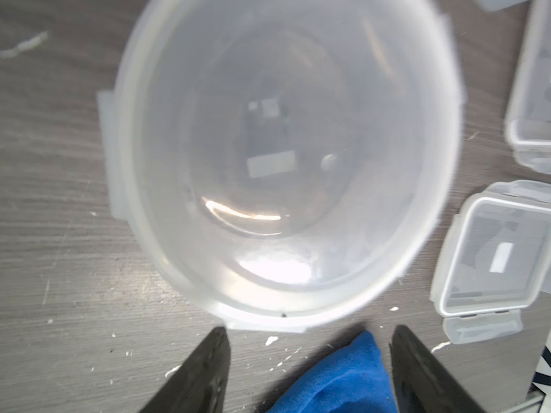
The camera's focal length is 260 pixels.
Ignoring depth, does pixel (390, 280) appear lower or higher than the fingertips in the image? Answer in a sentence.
In the image, pixel (390, 280) appears higher than the fingertips.
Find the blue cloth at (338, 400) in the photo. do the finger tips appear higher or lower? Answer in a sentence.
The finger tips are higher in the photo.
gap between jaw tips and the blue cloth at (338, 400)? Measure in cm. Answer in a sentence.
The straight-line distance between the gripper tips and the blue cloth at (338, 400) is 20.7 cm.
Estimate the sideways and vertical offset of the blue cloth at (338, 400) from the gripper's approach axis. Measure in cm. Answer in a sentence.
Aligning the claw with the blue cloth at (338, 400) in the gripper's own frame takes 3.4 cm to the right and 18.9 cm down.
